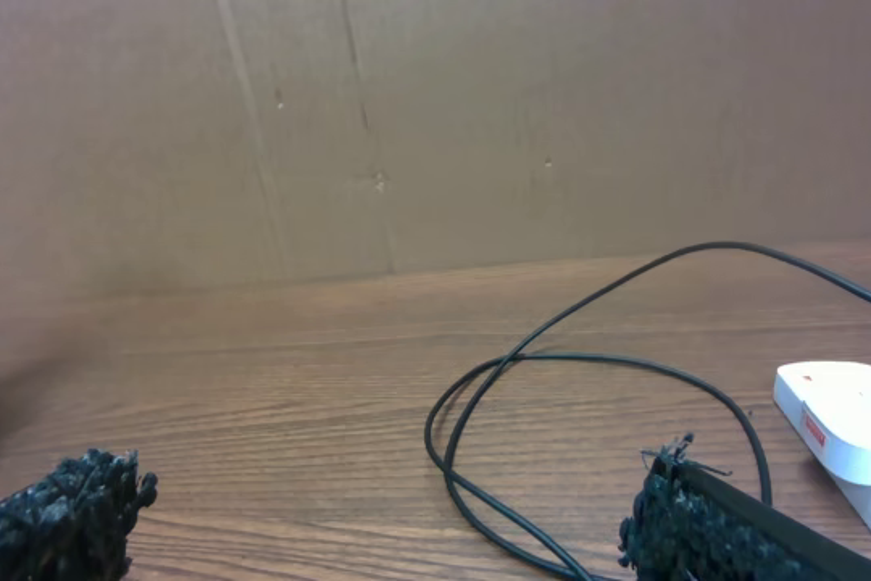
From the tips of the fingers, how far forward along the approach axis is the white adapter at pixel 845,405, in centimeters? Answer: 15.5 centimeters more.
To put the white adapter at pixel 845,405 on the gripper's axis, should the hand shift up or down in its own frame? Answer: Move the gripper down.
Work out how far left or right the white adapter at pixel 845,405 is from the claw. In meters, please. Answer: About 0.240 meters to the right, I think.
